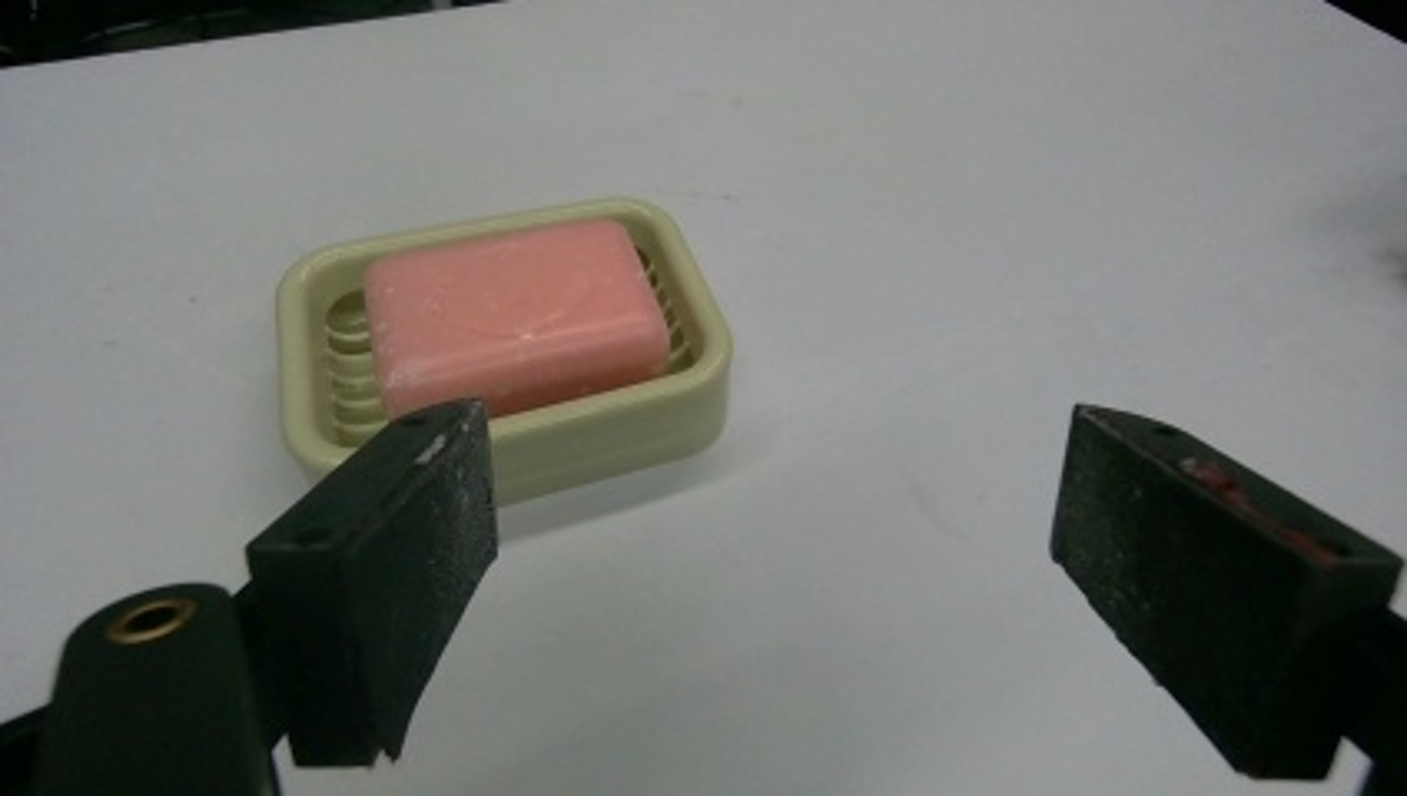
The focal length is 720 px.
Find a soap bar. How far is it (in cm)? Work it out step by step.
Pixel: (516, 320)
Edge pixels: (371, 348), (652, 298)
Span in the image = √((652 - 371)² + (348 - 298)²) = 285 px
True span ≈ 7.4 cm
Depth = focal length × true span / span in the image = 720 × 7.4 / 285 = 18.7 cm
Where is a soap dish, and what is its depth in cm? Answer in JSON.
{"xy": [569, 442], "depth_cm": 19.6}
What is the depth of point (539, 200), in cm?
28.6
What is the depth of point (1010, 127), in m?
0.349
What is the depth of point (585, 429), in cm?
19.5
